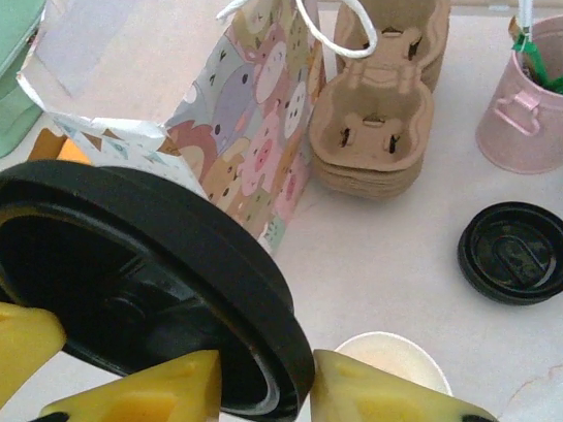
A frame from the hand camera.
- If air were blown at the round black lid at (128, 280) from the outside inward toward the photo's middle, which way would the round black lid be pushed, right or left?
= right
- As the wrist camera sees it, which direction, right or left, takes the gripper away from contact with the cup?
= left
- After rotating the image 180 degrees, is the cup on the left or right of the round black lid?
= left
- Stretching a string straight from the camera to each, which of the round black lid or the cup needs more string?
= the cup
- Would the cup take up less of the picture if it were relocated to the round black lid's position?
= no
